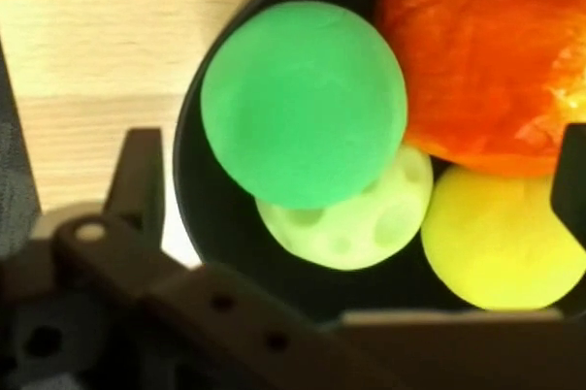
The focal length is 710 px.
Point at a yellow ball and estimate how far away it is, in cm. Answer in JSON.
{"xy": [495, 242], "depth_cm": 23.6}
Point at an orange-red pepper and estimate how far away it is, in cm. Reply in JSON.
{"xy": [504, 58], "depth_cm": 18.9}
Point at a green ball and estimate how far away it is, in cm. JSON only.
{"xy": [304, 97], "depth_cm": 18.7}
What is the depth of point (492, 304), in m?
0.245
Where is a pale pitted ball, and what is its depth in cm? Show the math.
Position in the image: (359, 222)
Endpoints: (281, 245), (432, 188)
Size in the image = √((432 − 281)² + (245 − 188)²) = 161 px
Physical size ≈ 5.4 cm
Distance = focal length × physical size ÷ size in the image = 710 × 5.4 ÷ 161 = 23.8 cm
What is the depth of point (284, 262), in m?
0.272
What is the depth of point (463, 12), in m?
0.195
